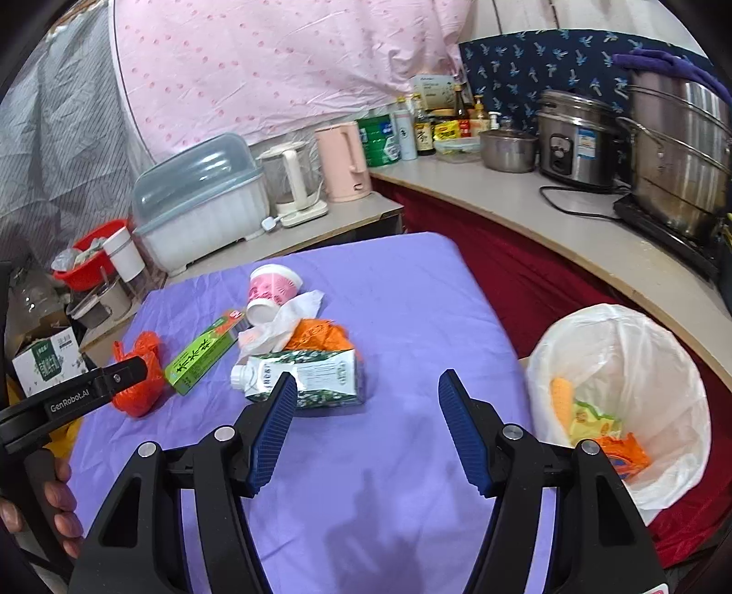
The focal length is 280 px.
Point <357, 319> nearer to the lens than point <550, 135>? Yes
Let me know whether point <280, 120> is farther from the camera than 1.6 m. No
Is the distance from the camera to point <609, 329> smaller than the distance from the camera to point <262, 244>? Yes
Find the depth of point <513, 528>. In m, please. 0.041 m
